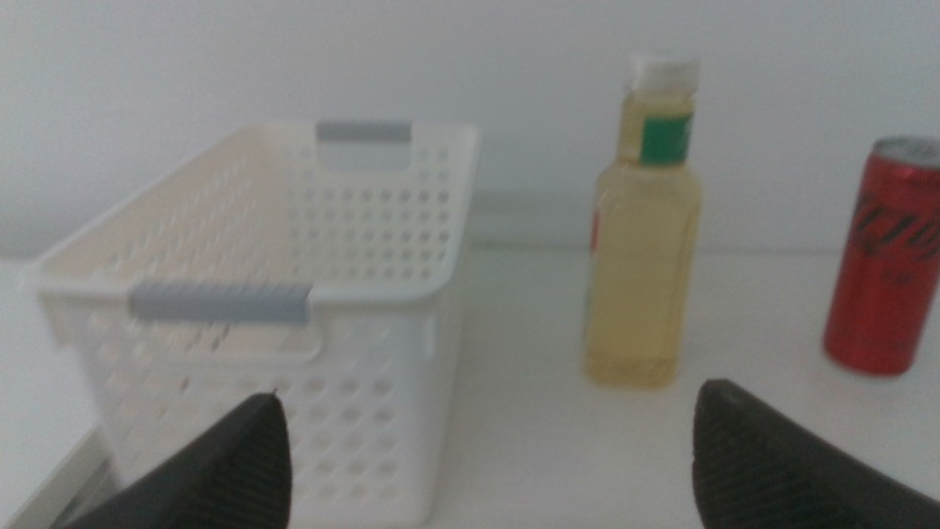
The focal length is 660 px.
In this wrist-cam shot, is the bottle on the left or the right side of the fingers?
(a) right (b) left

a

How far is the bottle from where the picture was taken?
(a) 0.166 metres (b) 0.382 metres (c) 0.109 metres (d) 0.252 metres

b

